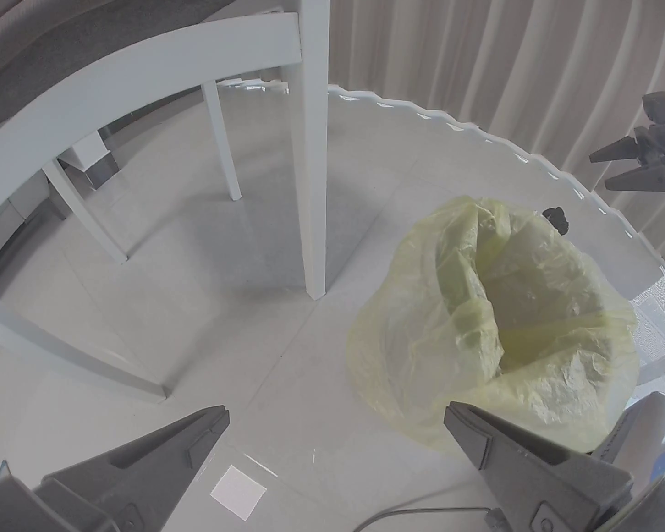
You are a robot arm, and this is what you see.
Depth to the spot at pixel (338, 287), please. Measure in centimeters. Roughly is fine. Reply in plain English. The range from the camera to the spot at pixel (338, 287) is 45 cm.
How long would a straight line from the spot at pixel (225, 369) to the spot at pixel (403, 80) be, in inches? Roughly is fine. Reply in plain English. The distance separating the spot at pixel (225, 369) and the spot at pixel (403, 80) is roughly 59 in.
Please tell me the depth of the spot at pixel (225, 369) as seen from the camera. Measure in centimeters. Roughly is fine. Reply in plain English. Seen from the camera, the spot at pixel (225, 369) lies at a depth of 35 cm.
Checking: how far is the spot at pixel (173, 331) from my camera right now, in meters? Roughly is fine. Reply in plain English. The z-distance from the camera to the spot at pixel (173, 331) is 0.38 m.
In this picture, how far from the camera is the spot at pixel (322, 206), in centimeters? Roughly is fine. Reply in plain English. The distance from the camera to the spot at pixel (322, 206) is 28 cm.
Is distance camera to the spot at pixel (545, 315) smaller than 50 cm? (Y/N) Y
